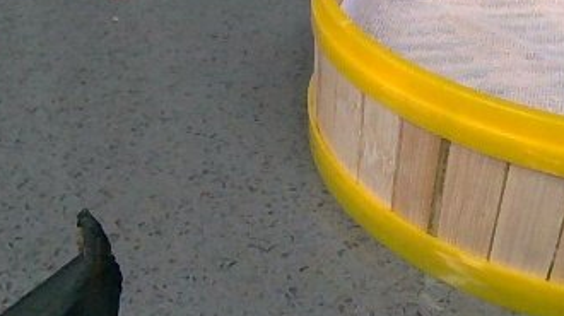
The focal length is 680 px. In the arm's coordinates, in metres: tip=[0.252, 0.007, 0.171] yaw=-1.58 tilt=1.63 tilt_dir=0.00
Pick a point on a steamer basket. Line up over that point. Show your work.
Steamer basket: pixel (563, 217)
Spot straight below the gripper: below the image
Offset right in the image ≈ 0.053 m
Offset up in the image ≈ 0.073 m
Image right, in the arm's axes = (cos(yaw), sin(yaw)) = (cos(-1.58), sin(-1.58)) = (-0.009, -1.000)
Image up, in the arm's axes = (-sin(yaw), cos(yaw)) = (1.000, -0.009)
Move = offset right · image right + offset up · image up = 0.053 · (-0.009, -1.000) + 0.073 · (1.000, -0.009) = (0.073, -0.054) m
Target = tip + move = (0.252, 0.007) + (0.073, -0.054) = (0.325, -0.047) m
Length of the move = √(0.073² + (-0.054)²) = 0.091 m
Lined up to begin with (within 0.02 m)? 0.091 ≥ 0.02, so no
